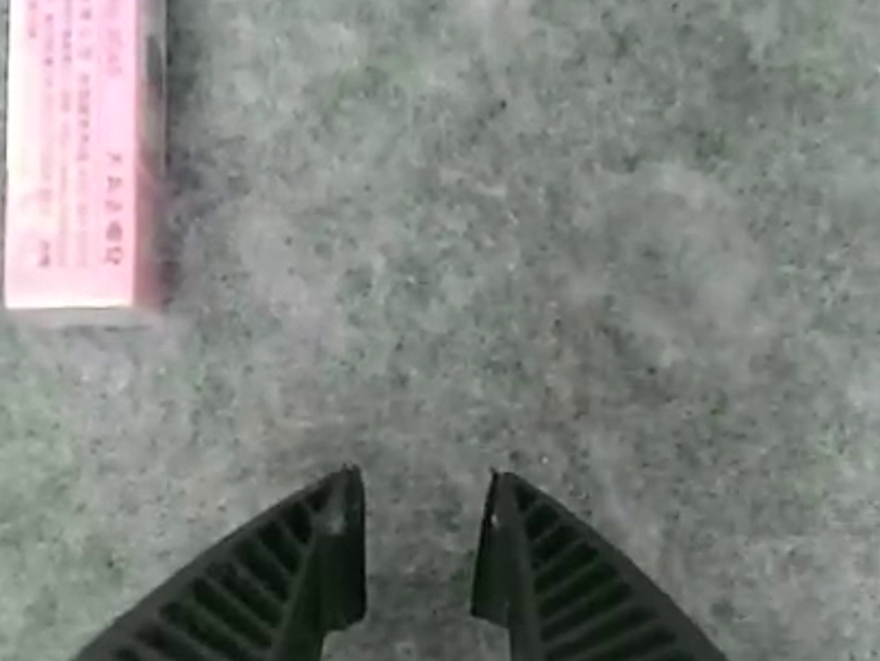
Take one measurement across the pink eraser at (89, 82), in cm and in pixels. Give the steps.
Physical span: about 1.9 cm
Endpoints: (9, 81), (163, 84)
Span in the image = sqrt((163 - 9)^2 + (84 - 81)^2) = 154 px
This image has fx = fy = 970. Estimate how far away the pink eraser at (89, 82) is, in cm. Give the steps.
Distance = focal length * physical span / span in the image = 970 * 1.9 / 154 = 12.0 cm
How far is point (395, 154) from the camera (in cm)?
13.8
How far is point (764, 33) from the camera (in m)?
0.15
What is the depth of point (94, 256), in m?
0.12
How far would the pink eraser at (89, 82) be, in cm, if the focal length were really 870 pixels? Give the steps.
Distance = focal length * physical span / span in the image = 870 * 1.9 / 154 = 10.7 cm
